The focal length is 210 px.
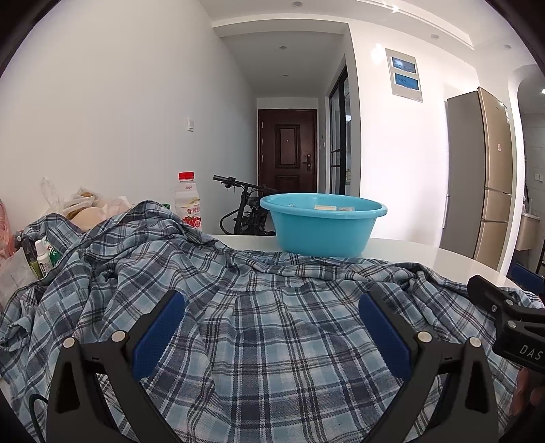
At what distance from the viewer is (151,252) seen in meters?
0.299

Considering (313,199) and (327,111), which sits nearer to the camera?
(313,199)

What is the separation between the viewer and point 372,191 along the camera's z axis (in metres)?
1.518

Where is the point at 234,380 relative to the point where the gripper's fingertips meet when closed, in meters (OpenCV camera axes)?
(-0.036, 0.110, 0.031)

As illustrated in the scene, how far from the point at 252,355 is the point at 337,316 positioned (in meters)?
0.128

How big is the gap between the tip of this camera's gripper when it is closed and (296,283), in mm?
228

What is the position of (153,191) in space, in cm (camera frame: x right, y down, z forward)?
(-62.2, -20.4, 95.8)

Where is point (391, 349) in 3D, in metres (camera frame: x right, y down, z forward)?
(0.049, 0.049, 0.066)

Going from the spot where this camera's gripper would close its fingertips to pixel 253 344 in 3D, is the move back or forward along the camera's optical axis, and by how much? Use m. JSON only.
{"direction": "forward", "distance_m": 0.082}

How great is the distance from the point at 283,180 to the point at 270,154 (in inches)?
22.79

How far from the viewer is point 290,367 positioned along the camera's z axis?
0.181m

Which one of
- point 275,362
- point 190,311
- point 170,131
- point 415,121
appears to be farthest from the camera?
point 415,121

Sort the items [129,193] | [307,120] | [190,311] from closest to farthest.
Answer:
[190,311] → [129,193] → [307,120]

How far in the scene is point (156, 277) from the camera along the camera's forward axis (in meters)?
0.266

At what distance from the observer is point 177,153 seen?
116.2 cm

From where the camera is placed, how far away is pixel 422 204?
4.882ft

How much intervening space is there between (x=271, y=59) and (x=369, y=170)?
6.551ft

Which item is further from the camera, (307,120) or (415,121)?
(307,120)

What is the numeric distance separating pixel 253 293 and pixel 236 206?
244.9cm

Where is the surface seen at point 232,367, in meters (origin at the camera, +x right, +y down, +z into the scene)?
(-0.041, 0.140, 0.178)

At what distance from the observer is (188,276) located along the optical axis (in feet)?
1.000

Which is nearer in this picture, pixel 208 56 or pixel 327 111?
pixel 208 56

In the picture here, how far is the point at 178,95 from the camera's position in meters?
1.031

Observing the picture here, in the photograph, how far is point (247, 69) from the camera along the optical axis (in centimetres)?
233.9

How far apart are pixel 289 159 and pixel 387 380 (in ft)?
13.852

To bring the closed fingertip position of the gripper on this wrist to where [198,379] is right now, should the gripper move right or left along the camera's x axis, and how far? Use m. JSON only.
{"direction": "left", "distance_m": 0.068}

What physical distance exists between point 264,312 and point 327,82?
3392mm
